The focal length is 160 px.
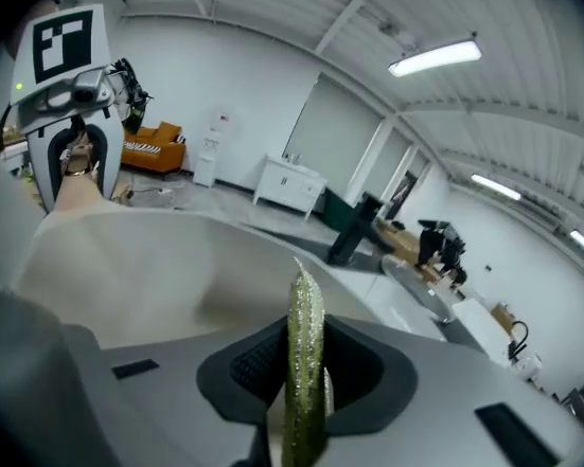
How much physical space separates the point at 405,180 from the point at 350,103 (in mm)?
2411

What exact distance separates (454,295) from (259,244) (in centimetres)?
495.4

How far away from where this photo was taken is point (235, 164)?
267.6 centimetres

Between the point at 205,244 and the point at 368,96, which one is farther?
the point at 368,96

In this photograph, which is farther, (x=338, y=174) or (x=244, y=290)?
(x=338, y=174)

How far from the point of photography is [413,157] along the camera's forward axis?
3075 mm

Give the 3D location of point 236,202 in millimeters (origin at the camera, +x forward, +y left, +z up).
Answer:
(2446, 862, 479)

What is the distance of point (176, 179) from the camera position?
2.286 m

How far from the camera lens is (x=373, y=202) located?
321 millimetres

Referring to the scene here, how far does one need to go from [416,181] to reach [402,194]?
1.845 feet

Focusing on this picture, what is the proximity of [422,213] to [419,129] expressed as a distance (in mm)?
2470

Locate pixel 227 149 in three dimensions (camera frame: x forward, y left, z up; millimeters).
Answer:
(2528, 1128, 1434)

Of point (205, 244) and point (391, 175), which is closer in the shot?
point (205, 244)

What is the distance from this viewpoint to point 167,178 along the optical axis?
2190 mm

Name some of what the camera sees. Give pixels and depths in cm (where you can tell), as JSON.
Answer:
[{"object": "orange sofa", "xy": [155, 144]}, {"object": "white cabinet", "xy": [293, 185], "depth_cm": 263.5}]

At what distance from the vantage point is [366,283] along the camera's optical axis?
0.373 meters

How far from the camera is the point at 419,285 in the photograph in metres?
0.421

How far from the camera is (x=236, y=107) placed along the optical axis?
7.261 ft
